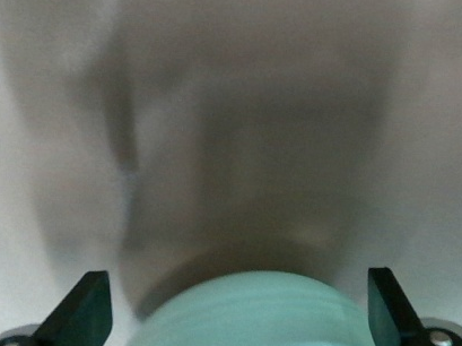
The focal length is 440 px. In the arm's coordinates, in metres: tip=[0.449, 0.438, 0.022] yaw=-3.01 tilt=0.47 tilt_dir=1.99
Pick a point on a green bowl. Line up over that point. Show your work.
Green bowl: pixel (245, 322)
Going straight down, the gripper lands at: (241, 274)
Gap right in the image ~ -0.001 m
Gap up in the image ~ -0.001 m
Image right, in the arm's axes = (cos(yaw), sin(yaw)) = (cos(-3.01), sin(-3.01)) = (-0.991, -0.131)
Image up, in the arm's axes = (-sin(yaw), cos(yaw)) = (0.131, -0.991)
Move = gap right * image right + gap up * image up = -0.001 * (-0.991, -0.131) + (-0.001) * (0.131, -0.991) = (0.001, 0.001) m
Goal = tip + move = (0.449, 0.438) + (0.001, 0.001) = (0.450, 0.439) m
Distance to move = sqrt(0.001**2 + 0.001**2) = 0.001 m
Lined up already (within 0.02 m)? 0.001 < 0.02, so yes
